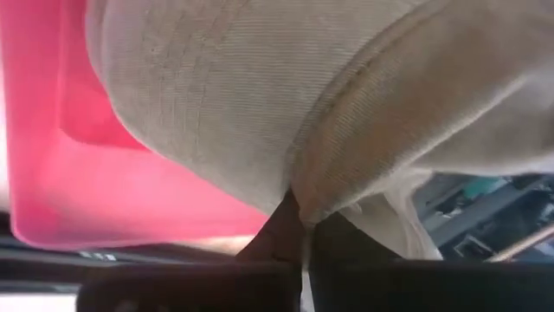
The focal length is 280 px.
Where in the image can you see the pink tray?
(43,173)

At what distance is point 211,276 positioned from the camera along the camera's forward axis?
3.4cm

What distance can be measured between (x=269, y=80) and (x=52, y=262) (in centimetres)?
25.6

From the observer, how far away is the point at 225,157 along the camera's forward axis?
10.9 cm

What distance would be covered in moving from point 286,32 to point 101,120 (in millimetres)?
132

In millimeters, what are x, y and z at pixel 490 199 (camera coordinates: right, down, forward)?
(1450, 282, 1871)

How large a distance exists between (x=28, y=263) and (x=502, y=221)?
2.319 m

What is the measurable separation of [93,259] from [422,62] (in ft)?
0.946

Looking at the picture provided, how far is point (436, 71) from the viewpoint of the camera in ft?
0.266

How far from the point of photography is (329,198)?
9.0 cm

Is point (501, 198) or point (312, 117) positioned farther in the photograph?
point (501, 198)

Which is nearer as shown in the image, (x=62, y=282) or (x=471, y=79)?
(x=471, y=79)

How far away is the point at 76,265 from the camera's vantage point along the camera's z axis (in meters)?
0.245

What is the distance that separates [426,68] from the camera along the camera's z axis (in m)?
0.082

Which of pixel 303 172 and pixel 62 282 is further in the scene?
pixel 62 282

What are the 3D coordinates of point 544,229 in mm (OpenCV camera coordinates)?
(1618, 429, 1674)

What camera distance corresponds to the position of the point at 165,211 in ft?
0.766

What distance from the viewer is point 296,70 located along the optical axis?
3.46 inches
